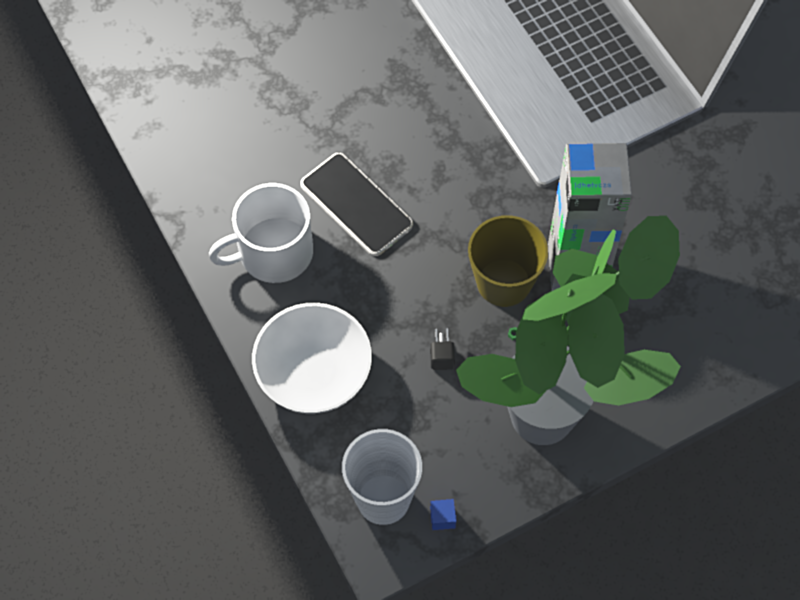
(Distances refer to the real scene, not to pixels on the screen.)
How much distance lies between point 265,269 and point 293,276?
0.042 m

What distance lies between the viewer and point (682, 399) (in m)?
1.745

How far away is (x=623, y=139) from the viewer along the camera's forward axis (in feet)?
6.180

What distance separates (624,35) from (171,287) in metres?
0.975

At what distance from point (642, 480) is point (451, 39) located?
847 mm

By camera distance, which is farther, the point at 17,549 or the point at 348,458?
the point at 17,549

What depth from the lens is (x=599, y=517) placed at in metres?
2.399

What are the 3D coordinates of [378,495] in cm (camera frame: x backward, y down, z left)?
(-169.1, 21.8, 2.4)

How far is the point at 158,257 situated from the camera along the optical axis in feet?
8.539

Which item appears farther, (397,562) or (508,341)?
(508,341)

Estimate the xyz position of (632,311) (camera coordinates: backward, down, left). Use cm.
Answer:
(-179.4, 1.4, -27.5)

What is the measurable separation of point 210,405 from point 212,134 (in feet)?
2.290

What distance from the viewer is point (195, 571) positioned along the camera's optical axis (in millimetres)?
2362

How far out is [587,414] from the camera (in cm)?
173.7

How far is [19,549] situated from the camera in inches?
93.64

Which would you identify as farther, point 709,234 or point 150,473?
point 150,473

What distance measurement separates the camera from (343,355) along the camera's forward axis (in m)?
1.764
